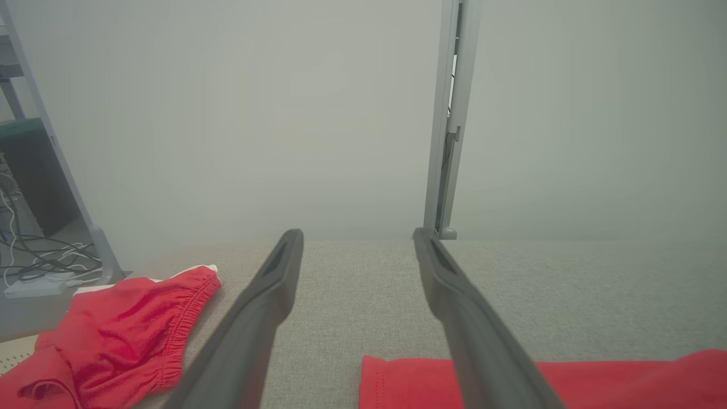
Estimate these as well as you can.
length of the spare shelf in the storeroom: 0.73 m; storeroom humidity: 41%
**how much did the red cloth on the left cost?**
i can't tell its price from the photo.

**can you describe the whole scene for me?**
a gripper's two dark fingers point out over a grey textured surface, with a bunched-up red cloth on the left and more red fabric along the bottom right. pale grey panels with a metal post between them stand behind it. off to the left there's a tangle of cables and some dark equipment.

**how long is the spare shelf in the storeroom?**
0.73 m

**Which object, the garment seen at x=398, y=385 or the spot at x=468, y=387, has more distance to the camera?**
The garment seen at x=398, y=385

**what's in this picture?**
two dark gripper fingers reach over a grey fabric-like surface with red cloth on the left and at the bottom right, in front of pale panels.

